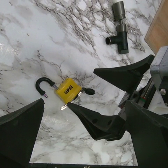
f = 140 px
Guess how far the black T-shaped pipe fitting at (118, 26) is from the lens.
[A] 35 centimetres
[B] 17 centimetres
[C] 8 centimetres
A
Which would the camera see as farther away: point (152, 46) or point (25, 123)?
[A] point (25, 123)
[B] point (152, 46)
B
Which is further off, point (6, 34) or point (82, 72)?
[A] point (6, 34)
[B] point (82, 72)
B
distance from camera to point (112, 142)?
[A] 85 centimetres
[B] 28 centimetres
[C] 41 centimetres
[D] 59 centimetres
C
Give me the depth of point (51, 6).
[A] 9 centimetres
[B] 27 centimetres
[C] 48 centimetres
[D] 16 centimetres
B
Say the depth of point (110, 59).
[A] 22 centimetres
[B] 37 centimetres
B
